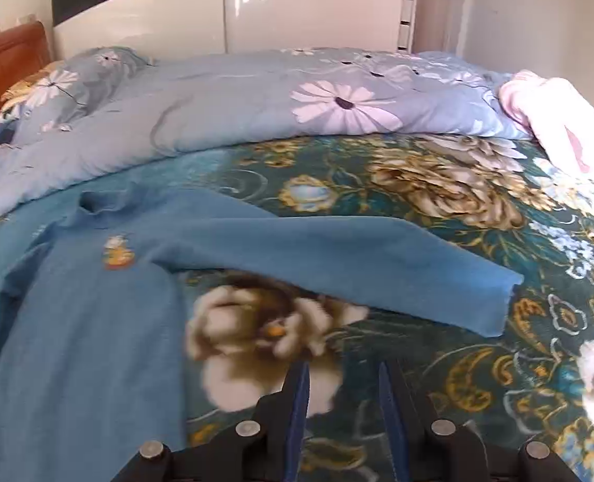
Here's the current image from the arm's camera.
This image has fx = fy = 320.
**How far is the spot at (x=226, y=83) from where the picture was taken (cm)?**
The camera is 68.0 centimeters from the spot at (x=226, y=83).

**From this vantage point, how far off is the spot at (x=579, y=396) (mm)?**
The depth is 166 millimeters.

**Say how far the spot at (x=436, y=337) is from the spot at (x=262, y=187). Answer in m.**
About 0.296 meters.

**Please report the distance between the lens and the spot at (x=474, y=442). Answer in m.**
The spot at (x=474, y=442) sits about 0.056 meters away.

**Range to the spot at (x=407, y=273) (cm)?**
Maybe 27.2 centimeters.

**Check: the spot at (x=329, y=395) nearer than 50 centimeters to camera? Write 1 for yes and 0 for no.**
1

